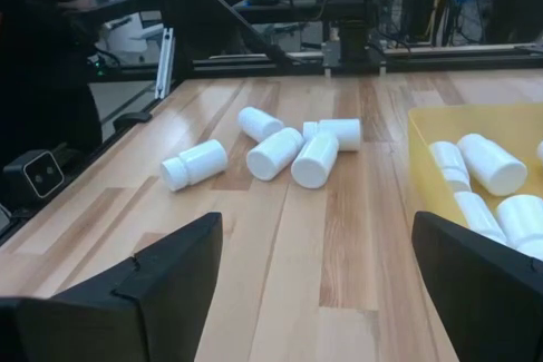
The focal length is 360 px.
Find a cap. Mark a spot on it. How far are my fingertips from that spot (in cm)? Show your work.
Where the fingertips would meet: pixel (319, 225), depth ≈ 10.9 cm
Cap: pixel (175, 176), depth ≈ 39.6 cm
Forward = object depth - fingertip depth = 39.6 - 10.9 = 28.7 cm
Right of the fingertips ≈ -13.0 cm
Down from the fingertips ≈ -0.4 cm
Total distance = √(forward² + right² + down²) = √(28.7² + (-13.0)² + (-0.4)²) = 31.5 cm
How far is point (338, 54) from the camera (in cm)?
72.0
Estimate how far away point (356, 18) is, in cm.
66.1
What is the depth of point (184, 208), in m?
0.384
